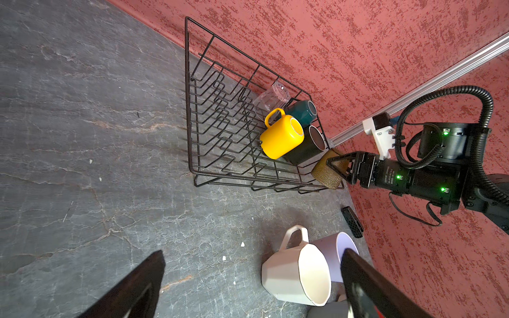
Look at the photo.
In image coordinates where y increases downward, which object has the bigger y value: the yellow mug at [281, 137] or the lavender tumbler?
The lavender tumbler.
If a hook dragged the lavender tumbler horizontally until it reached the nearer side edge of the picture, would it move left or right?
Right.
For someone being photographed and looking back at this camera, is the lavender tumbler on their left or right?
Left.
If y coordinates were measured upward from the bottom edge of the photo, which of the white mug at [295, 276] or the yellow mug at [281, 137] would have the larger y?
The yellow mug.
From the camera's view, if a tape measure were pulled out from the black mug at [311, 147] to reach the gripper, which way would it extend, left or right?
Left.
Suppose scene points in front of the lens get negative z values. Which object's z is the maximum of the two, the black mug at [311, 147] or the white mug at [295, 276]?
The white mug.
